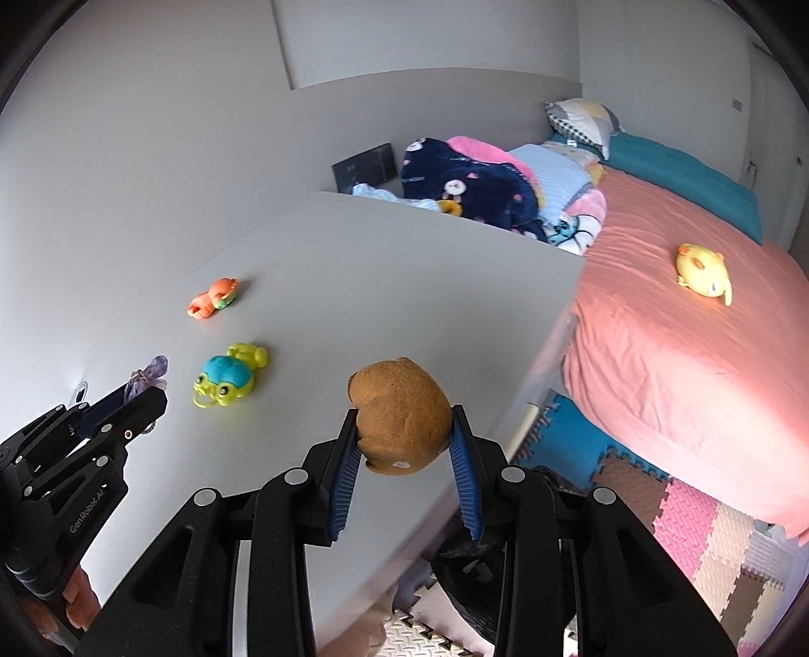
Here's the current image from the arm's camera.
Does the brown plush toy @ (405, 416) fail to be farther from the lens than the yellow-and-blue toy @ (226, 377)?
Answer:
yes
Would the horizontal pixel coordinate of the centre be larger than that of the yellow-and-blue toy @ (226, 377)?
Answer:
yes
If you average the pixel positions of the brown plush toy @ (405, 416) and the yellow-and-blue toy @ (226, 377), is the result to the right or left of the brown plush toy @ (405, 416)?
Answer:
left
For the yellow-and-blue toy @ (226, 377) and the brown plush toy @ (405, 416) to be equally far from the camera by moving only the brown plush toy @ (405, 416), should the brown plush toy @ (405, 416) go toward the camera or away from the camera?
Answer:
away from the camera
